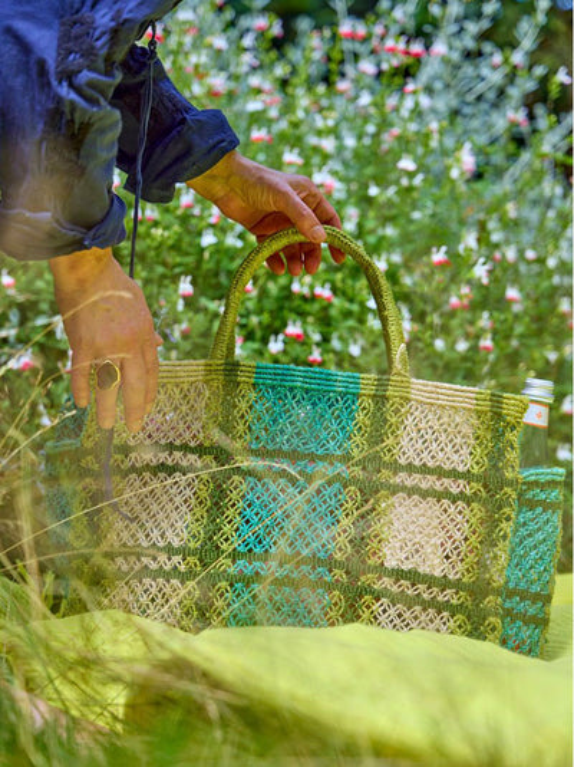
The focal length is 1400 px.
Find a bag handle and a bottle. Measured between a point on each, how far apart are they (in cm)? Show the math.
Bag handle: at (346, 247), depth ≈ 139.2 cm
Bottle: at (535, 424), depth ≈ 147.7 cm
Difference across the image ≈ 27.1 cm
Depth difference = 147.7 - 139.2 = 8.5 cm
Distance = √(difference across the image² + depth difference²) = √(27.1² + 8.5²) = 28.4 cm
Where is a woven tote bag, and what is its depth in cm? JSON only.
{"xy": [306, 494], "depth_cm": 128.0}
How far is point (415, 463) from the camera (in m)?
1.314
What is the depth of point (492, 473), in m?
1.312
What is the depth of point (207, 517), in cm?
130.4
